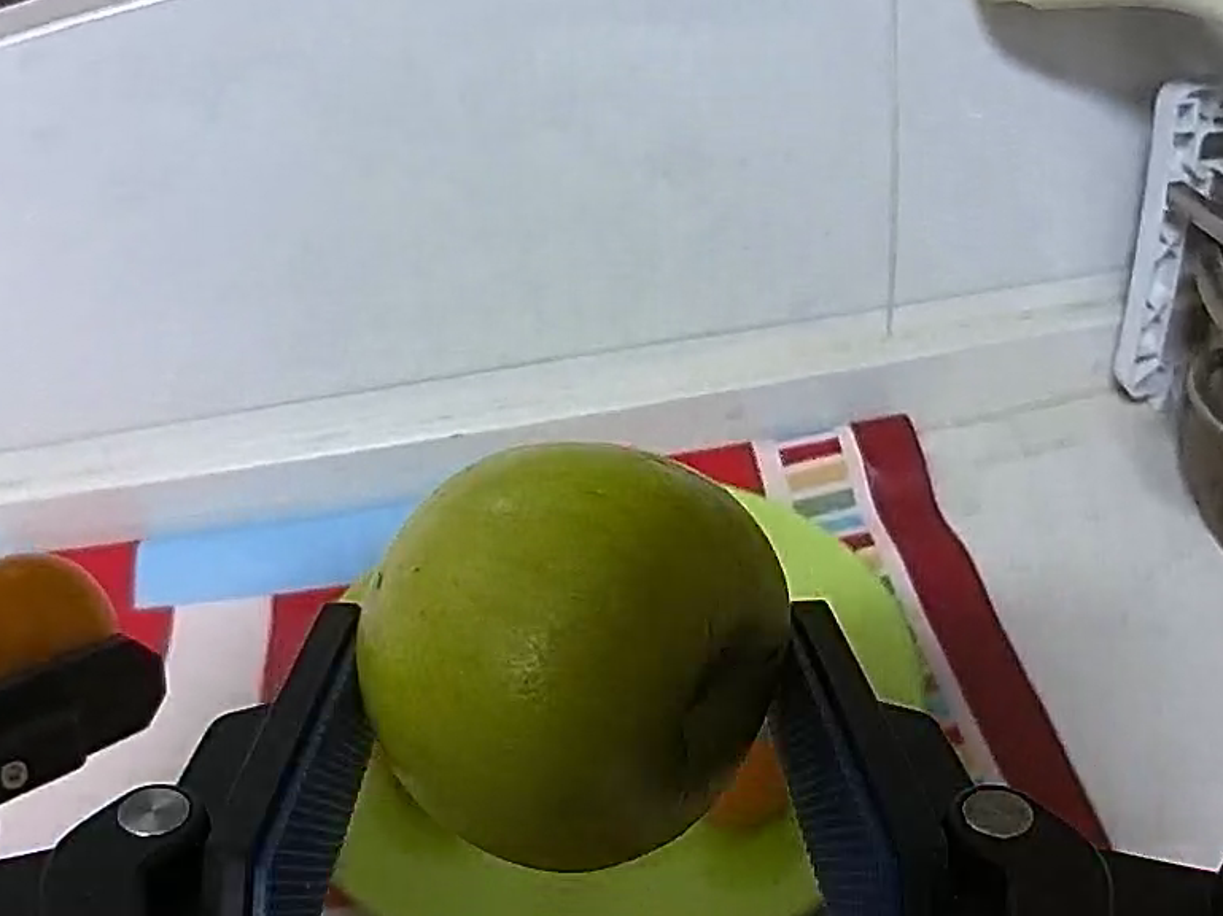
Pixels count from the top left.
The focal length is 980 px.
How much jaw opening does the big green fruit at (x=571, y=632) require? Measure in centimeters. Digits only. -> 4.4
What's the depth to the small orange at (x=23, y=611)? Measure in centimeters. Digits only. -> 15.1
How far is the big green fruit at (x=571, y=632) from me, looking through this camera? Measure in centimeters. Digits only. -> 9.0
